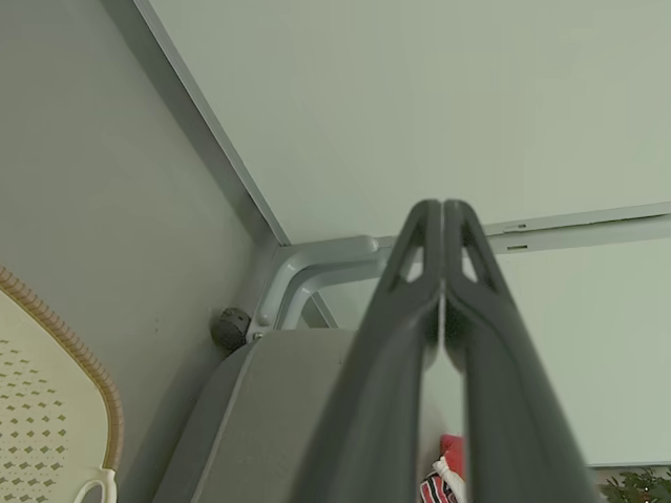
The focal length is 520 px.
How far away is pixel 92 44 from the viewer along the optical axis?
682 millimetres

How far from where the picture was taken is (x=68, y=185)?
640 millimetres

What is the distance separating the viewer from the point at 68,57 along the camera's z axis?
2.122 ft

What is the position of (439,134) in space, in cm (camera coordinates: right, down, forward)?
(15.0, -16.8, 71.9)

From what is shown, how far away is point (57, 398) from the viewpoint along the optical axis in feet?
1.60

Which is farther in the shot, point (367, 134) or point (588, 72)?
point (367, 134)

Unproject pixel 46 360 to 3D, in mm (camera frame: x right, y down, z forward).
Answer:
(-228, 86, 464)

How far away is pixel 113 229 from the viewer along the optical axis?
69.7 cm

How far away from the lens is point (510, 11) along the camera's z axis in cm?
56.5

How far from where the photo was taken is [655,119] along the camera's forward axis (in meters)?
0.63

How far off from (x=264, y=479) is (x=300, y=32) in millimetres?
528

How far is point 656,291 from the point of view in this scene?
87.9 centimetres

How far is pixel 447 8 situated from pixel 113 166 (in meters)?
0.47

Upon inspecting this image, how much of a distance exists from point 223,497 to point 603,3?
70.6cm

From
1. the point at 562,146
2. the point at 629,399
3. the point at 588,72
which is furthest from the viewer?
the point at 629,399

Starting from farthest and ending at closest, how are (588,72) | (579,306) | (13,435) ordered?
1. (579,306)
2. (588,72)
3. (13,435)

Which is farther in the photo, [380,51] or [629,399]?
[629,399]

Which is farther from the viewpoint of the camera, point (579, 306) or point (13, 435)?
point (579, 306)

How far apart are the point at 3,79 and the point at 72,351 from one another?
31.6cm

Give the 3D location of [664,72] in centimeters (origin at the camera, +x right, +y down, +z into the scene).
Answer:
(41.9, -22.6, 57.7)

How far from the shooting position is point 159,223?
2.537ft

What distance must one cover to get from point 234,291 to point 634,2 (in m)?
0.74

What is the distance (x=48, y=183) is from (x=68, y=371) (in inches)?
9.76
